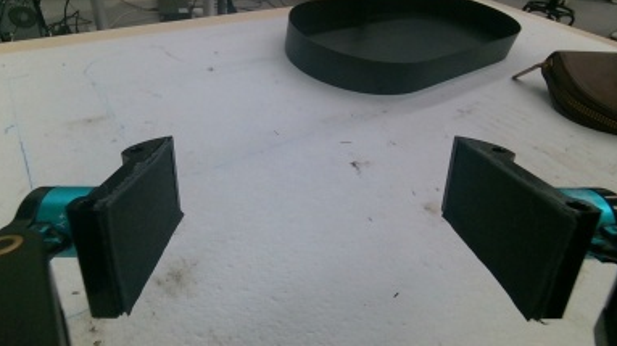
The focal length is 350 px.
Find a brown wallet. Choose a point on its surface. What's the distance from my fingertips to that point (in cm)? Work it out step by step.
Where the fingertips would meet: pixel (310, 176), depth ≈ 11.4 cm
Brown wallet: pixel (582, 73), depth ≈ 29.2 cm
Forward = object depth − fingertip depth = 29.2 − 11.4 = 17.8 cm
Right of the fingertips ≈ 24.4 cm
Down from the fingertips ≈ -7.5 cm
Straight-line distance = √(forward² + right² + down²) = √(17.8² + 24.4² + (-7.5)²) = 31.1 cm
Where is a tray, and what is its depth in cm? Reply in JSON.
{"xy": [390, 42], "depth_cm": 39.4}
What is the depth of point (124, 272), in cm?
7.2
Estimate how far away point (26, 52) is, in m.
0.297
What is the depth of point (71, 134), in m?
0.221
